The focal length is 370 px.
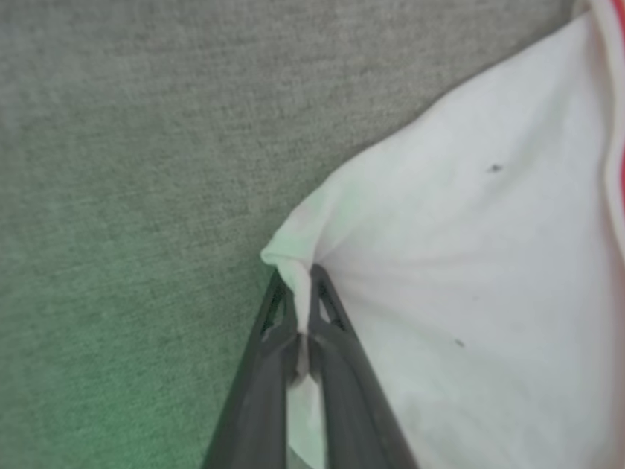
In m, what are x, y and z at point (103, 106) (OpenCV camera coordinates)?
(-0.041, -0.025, 0.069)

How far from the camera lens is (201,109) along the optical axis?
0.237ft

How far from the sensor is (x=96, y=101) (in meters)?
0.068

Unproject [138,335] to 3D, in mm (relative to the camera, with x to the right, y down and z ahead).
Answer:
(-38, 22, 80)

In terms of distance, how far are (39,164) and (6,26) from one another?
2.6 centimetres

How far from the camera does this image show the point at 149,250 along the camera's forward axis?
76mm

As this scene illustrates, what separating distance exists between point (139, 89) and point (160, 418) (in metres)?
0.073

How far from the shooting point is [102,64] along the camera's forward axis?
67mm

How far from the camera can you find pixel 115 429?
0.084 m

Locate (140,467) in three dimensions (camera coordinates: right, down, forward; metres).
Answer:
(-0.041, 0.056, 0.088)

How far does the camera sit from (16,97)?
0.216ft

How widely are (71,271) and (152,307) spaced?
0.018 metres

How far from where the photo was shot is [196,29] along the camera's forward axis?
6.9cm

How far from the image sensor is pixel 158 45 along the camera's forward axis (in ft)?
0.224

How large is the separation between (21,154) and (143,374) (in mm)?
52

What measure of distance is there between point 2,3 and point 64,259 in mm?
50

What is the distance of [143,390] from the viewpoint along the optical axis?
83 millimetres
